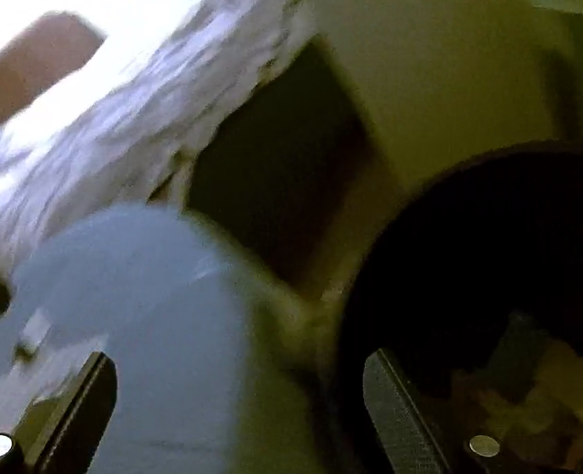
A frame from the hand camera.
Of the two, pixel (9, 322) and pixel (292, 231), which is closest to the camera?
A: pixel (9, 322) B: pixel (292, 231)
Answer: A
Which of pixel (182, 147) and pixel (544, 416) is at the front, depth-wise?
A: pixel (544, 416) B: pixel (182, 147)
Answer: A
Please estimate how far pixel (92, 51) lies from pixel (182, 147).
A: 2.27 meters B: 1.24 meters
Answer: A
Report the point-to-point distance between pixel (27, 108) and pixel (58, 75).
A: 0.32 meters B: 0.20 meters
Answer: A
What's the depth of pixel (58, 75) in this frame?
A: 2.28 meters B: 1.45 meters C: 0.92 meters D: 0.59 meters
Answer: A
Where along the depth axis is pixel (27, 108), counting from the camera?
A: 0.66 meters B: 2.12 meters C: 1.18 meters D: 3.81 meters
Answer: B
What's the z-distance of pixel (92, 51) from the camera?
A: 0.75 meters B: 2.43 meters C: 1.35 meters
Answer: B
